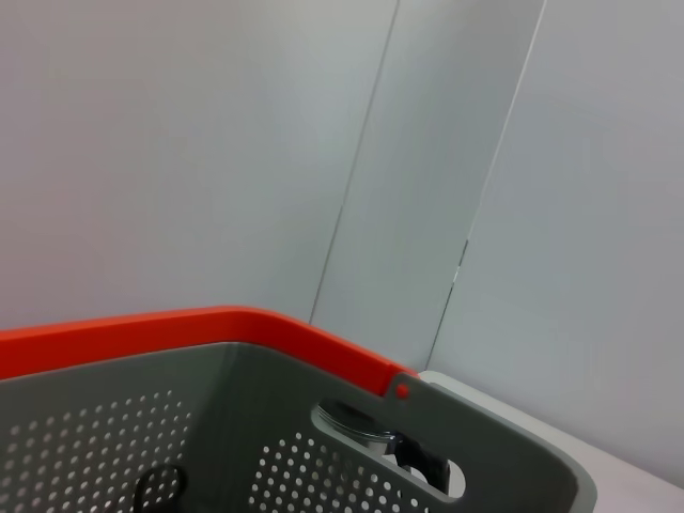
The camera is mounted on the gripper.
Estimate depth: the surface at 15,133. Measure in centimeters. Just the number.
35.1
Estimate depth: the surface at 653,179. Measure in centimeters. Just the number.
85.4
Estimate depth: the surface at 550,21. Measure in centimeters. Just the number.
89.9
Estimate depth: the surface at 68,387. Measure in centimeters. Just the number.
35.6
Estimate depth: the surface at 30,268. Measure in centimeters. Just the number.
39.1
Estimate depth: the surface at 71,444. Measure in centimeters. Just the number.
37.1
